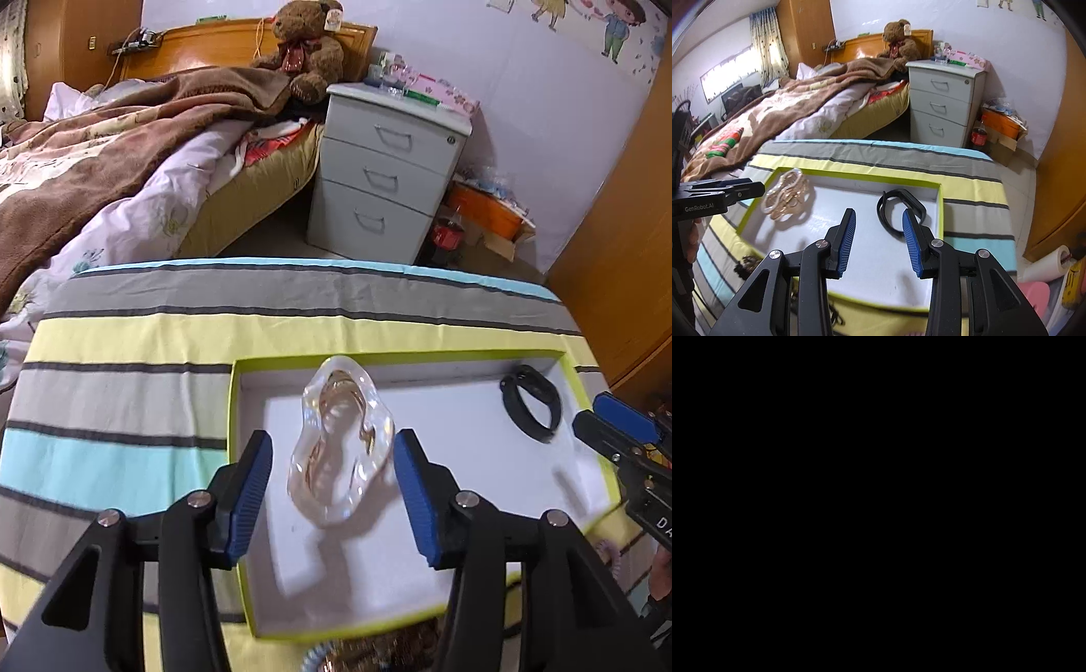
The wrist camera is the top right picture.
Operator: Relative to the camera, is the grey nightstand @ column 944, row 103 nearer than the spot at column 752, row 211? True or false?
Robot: false
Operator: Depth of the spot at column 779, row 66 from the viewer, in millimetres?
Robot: 1737 mm
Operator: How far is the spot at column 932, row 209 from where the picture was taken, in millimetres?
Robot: 198 mm
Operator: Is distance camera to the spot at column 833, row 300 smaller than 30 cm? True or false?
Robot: true
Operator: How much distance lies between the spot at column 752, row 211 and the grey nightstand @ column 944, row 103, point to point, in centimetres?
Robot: 91.2 cm
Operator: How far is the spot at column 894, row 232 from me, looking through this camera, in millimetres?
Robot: 172 mm
